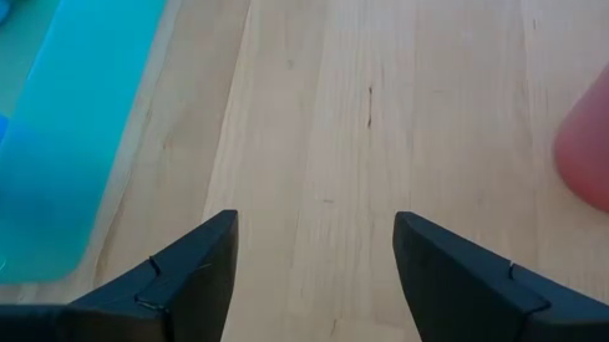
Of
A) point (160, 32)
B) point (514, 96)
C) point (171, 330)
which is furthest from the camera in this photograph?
point (160, 32)

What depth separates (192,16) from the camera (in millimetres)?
238

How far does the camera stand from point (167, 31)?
0.238 m

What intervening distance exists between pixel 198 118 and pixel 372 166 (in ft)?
0.311

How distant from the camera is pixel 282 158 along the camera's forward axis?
192mm

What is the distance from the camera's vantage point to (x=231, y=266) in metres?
0.094

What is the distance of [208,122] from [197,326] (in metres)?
0.150

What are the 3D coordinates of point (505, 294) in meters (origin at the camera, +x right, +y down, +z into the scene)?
(0.032, 0.019, 0.066)

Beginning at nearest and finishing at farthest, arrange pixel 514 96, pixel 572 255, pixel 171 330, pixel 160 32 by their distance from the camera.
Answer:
pixel 171 330 < pixel 572 255 < pixel 514 96 < pixel 160 32

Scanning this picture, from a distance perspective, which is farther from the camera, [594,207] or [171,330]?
[594,207]

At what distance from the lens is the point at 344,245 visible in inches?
6.76

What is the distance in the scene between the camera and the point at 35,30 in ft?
0.874

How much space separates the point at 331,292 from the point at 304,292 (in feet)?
0.037

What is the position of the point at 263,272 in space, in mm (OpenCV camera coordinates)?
(-18, 44, 175)

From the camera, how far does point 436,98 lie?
0.185 metres

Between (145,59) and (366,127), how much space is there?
14.0 cm

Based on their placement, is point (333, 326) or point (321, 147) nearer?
point (333, 326)

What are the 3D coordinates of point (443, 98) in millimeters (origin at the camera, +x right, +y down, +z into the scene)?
(62, -33, 185)

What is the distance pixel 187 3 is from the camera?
0.242m

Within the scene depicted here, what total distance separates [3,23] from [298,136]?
252 millimetres

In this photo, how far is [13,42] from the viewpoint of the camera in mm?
267

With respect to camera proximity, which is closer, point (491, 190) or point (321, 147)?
point (491, 190)

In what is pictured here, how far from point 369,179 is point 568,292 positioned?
0.373 feet
